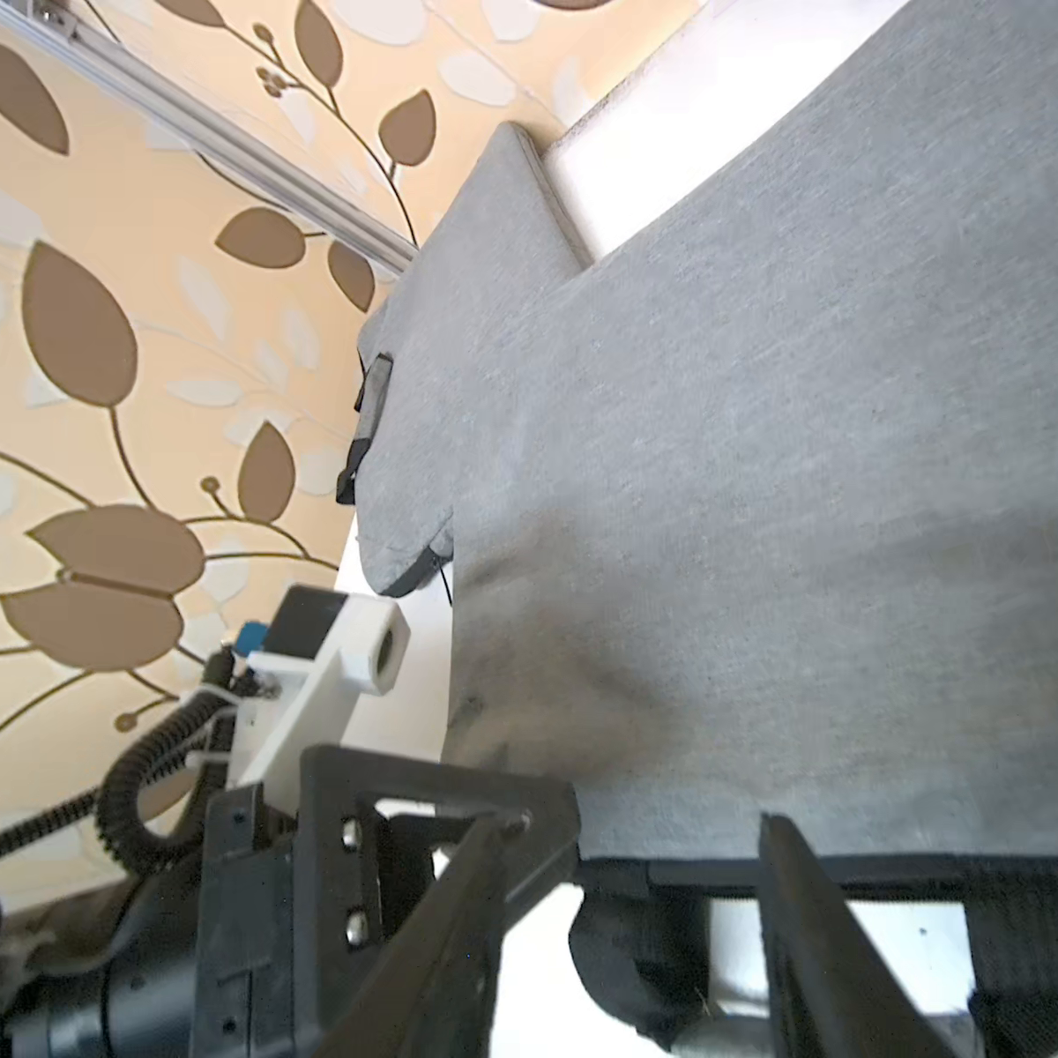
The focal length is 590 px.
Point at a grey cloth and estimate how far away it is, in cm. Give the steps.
Position in the image: (501, 251)
Opposite edges: (359, 541), (537, 160)
Size in the image = √((537 - 359)² + (541 - 160)²) = 421 px
Actual size ≈ 36.2 cm
Distance = focal length · actual size / size in the image = 590 · 36.2 / 421 = 50.7 cm
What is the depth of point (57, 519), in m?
0.579
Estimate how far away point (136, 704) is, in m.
0.621
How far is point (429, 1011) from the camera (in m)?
0.064
